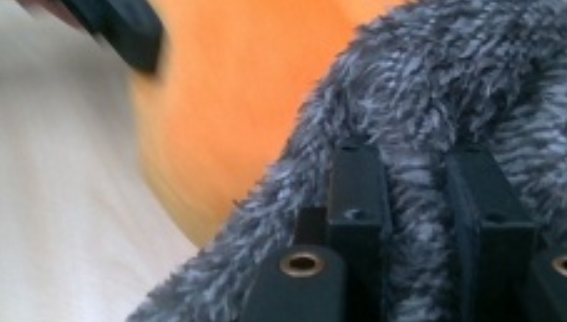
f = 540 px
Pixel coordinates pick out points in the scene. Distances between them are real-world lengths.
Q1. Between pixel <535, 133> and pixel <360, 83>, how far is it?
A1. 3.0 centimetres.

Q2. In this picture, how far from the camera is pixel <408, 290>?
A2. 7.7 centimetres.

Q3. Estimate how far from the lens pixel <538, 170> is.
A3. 8.3 centimetres.

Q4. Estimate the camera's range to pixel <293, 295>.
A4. 6.3 centimetres.

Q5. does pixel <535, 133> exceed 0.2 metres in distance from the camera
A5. No.

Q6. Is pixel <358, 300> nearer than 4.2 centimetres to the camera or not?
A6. No.

